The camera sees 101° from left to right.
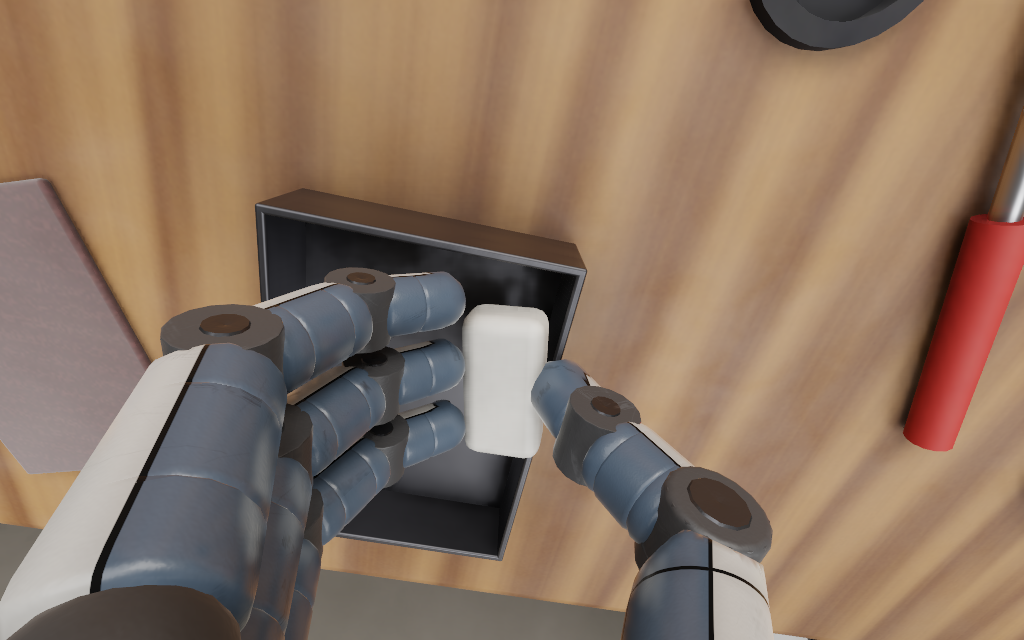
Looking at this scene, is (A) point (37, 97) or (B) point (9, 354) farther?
(B) point (9, 354)

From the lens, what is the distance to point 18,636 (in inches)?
1.26

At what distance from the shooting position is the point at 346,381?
0.101 m

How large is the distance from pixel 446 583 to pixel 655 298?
0.662ft

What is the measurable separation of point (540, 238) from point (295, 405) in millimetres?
96

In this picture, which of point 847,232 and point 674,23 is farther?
point 847,232

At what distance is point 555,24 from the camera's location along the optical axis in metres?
0.127

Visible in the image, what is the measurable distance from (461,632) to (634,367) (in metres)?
1.335

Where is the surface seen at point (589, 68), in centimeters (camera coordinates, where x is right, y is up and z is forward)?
(2.4, 7.8, 13.2)

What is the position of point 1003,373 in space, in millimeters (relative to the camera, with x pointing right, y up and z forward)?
(206, -22, 177)

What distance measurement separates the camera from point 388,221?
0.132 m

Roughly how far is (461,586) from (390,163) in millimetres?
232

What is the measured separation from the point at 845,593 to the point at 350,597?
1329 millimetres

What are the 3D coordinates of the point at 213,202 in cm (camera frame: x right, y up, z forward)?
(-10.7, 4.2, 15.2)

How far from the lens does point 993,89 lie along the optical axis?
0.132m

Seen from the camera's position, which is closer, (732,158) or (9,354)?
(732,158)

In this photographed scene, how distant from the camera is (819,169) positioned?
5.65 inches

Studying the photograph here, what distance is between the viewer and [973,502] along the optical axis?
0.209 m

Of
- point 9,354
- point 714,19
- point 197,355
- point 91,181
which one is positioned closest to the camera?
point 197,355

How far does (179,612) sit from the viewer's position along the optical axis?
1.39 inches

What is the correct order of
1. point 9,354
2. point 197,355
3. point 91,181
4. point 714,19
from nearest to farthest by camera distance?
point 197,355 → point 714,19 → point 91,181 → point 9,354

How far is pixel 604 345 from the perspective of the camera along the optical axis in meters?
0.174

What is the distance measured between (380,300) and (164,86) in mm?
114
